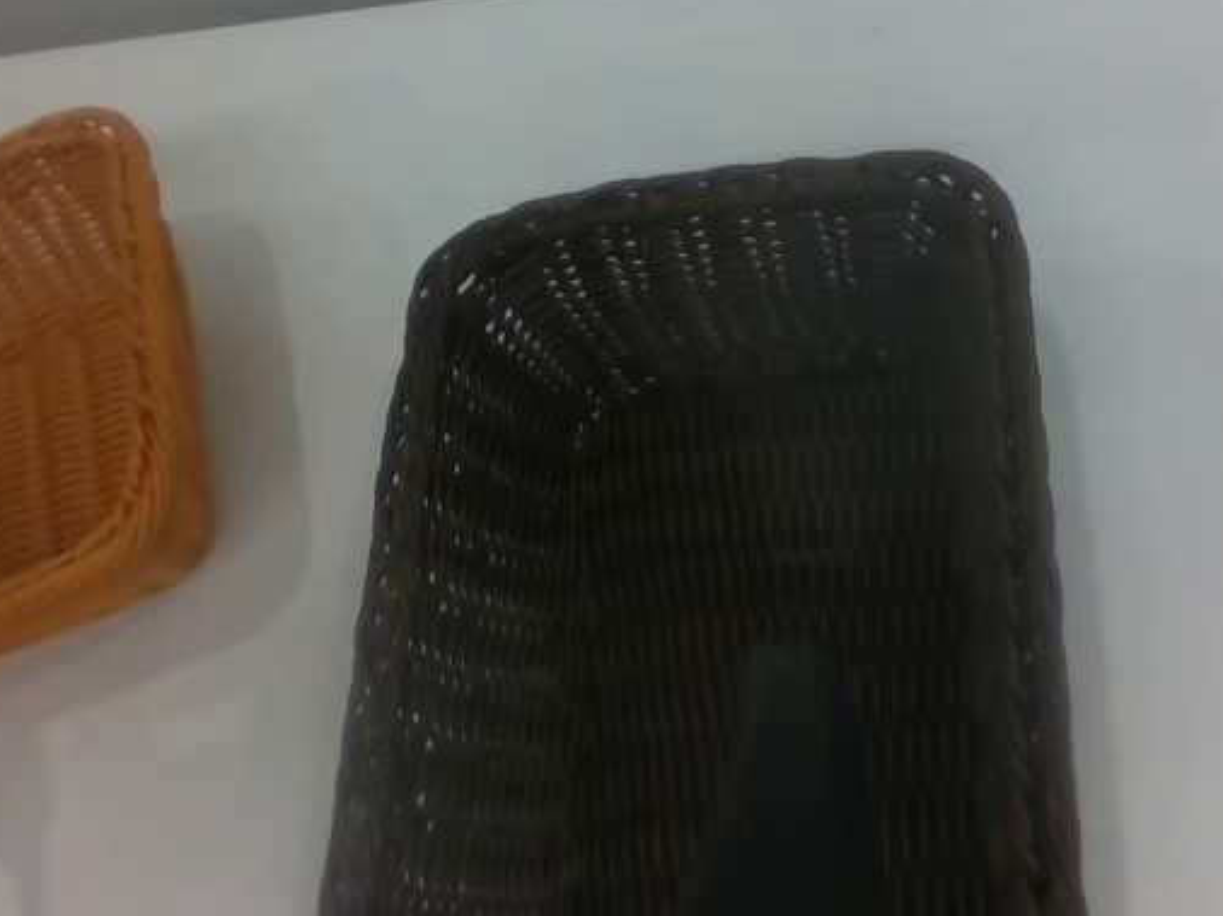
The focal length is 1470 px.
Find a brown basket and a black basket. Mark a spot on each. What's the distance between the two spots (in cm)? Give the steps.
Brown basket: pixel (37, 470), depth ≈ 62.3 cm
Black basket: pixel (714, 419), depth ≈ 53.9 cm
Difference in the image plane ≈ 28.1 cm
Depth difference = 62.3 - 53.9 = 8.4 cm
Straight-line distance = √(difference in the image plane² + depth difference²) = √(28.1² + 8.4²) = 29.3 cm
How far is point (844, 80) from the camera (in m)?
0.605
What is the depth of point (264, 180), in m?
0.669
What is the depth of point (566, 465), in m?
0.543
